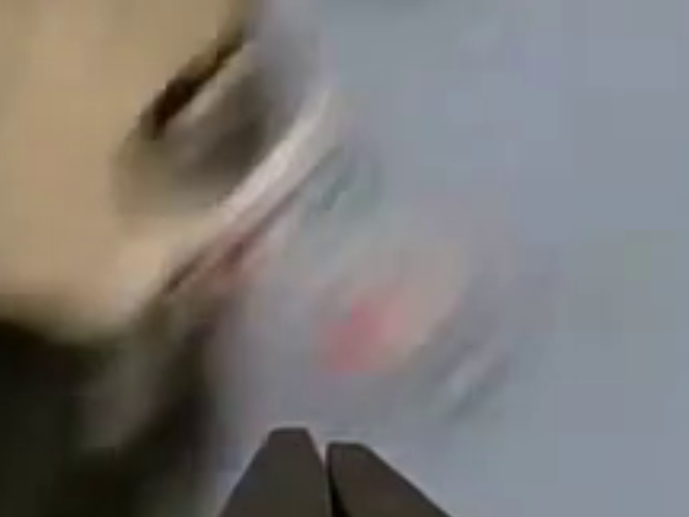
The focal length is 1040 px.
closer to camera (the point at (665, 505) vs the point at (467, 116)) ... the point at (665, 505)
the point at (645, 4) range from camera ... 44.1 cm
estimated depth of the point at (639, 483) ... 34.4 cm
